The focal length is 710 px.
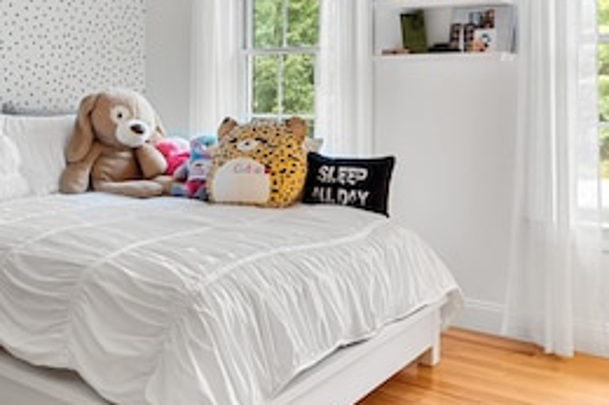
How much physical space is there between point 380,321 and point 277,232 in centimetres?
45

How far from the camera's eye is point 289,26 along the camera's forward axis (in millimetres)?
3982

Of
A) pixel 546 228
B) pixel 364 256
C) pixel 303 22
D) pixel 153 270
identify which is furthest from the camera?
pixel 303 22

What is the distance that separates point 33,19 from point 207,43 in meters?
1.00

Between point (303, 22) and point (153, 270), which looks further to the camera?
point (303, 22)

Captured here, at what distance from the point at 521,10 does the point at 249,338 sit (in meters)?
2.06

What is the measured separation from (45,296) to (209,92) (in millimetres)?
2239

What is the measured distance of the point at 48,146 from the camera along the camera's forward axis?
3.37 m

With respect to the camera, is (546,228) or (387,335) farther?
(546,228)

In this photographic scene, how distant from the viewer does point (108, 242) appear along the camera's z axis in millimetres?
2217

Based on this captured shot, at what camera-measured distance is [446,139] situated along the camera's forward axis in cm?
351

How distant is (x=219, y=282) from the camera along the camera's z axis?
6.38 feet

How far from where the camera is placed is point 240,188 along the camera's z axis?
9.69 ft

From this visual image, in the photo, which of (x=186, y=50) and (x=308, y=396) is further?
(x=186, y=50)

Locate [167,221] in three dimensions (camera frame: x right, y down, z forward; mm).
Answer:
(-506, 61, 2579)

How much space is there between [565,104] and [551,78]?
12 cm

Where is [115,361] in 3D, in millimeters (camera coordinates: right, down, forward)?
(-504, 411, 1913)

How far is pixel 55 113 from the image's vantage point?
12.2 ft

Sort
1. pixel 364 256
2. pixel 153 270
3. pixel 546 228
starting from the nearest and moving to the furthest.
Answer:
pixel 153 270 < pixel 364 256 < pixel 546 228

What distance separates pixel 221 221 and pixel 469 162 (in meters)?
1.40

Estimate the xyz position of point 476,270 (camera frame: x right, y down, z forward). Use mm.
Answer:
(795, 297, 3525)

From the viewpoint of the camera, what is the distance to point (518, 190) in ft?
10.7

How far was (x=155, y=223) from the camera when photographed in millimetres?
2523
